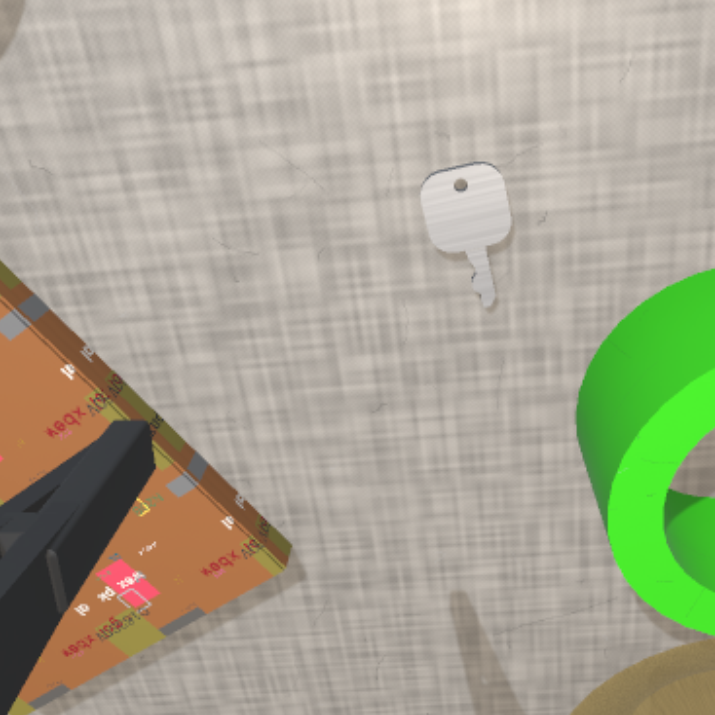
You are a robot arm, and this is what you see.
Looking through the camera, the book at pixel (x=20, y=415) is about 9 inches away.
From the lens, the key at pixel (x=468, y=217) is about 8 inches away.
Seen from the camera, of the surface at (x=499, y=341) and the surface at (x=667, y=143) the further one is the surface at (x=499, y=341).
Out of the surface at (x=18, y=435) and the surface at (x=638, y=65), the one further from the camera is the surface at (x=18, y=435).
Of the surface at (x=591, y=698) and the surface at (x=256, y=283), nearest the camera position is the surface at (x=256, y=283).
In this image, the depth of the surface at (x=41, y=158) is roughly 8 inches.
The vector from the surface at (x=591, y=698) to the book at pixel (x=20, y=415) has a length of 9 inches.
